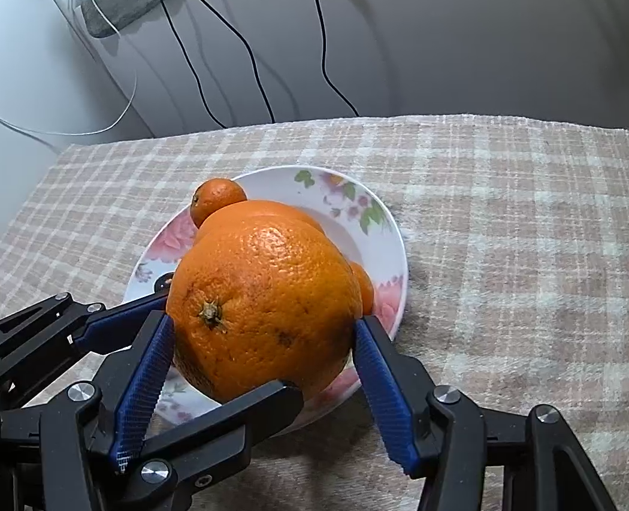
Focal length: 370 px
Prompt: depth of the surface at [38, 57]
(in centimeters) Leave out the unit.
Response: 41.4

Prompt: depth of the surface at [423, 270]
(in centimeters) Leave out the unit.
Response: 21.4

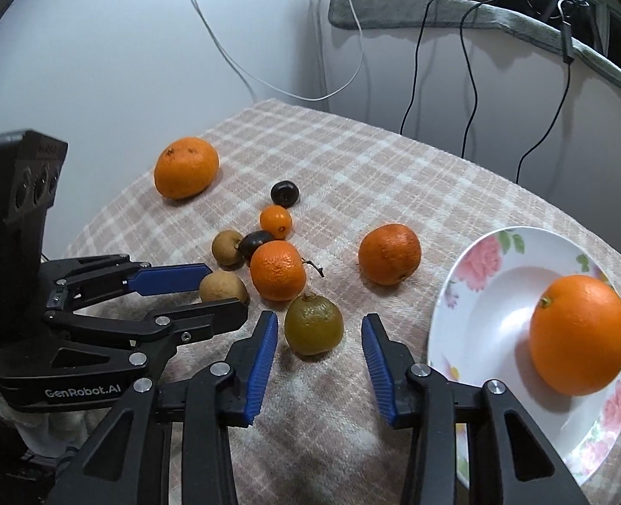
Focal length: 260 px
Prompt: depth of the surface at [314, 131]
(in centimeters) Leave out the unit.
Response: 30.4

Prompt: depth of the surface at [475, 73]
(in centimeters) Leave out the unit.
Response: 27.5

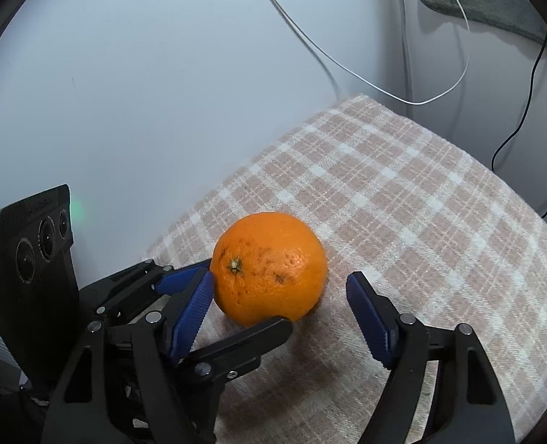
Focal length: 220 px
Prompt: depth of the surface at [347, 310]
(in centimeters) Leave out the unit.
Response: 12.7

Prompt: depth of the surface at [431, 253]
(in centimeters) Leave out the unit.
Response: 12.2

